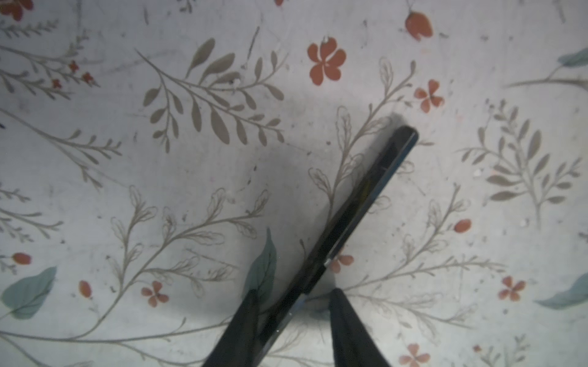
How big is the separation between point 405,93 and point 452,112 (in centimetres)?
2.2

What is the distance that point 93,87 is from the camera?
8.7 centimetres

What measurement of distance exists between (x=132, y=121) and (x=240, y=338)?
0.091 m

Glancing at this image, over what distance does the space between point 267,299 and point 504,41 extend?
14.5cm

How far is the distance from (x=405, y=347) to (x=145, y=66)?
168mm

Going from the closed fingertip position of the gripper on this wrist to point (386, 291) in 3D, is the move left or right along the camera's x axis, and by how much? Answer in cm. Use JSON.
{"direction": "right", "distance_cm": 4.4}

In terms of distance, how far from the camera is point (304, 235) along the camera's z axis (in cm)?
9.4

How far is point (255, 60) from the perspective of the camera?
85 millimetres

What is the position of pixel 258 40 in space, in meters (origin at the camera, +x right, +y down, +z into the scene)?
(-0.015, -0.055, 0.084)

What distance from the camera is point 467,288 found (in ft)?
0.318

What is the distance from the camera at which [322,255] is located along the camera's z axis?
0.088 meters

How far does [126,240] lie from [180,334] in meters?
0.049

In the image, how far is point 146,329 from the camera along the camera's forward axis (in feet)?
0.328

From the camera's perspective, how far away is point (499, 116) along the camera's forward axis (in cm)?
8.8

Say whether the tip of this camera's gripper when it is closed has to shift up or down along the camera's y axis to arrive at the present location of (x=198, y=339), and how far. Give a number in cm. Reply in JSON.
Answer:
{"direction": "down", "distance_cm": 2.0}

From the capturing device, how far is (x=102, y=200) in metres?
0.092

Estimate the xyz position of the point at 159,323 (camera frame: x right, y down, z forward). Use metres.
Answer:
(-0.065, 0.063, 0.099)

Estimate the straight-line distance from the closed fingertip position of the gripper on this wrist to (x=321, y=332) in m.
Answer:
0.022

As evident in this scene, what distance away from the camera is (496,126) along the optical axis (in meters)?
0.088

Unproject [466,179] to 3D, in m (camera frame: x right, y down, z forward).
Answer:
(0.076, -0.001, 0.091)

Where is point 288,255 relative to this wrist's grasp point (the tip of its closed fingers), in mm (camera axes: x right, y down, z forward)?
(-2, -20, 1)
